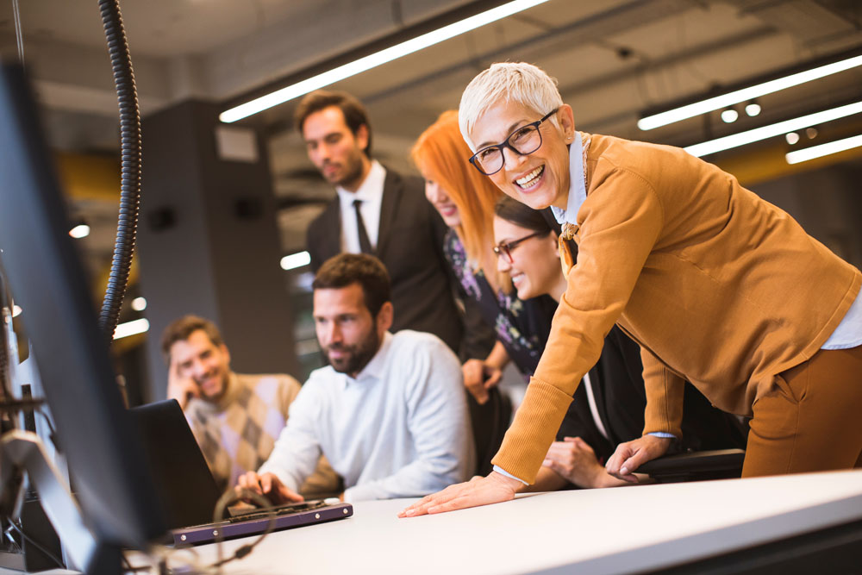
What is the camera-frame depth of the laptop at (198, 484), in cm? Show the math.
Edges: (162, 507), (353, 507)
True span across the view ≈ 32.7 cm
Span in pixels = 353 - 162 = 191 px
Focal length ≈ 820 px
Depth = focal length * true span / span in pixels = 820 * 32.7 / 191 = 140.4 cm
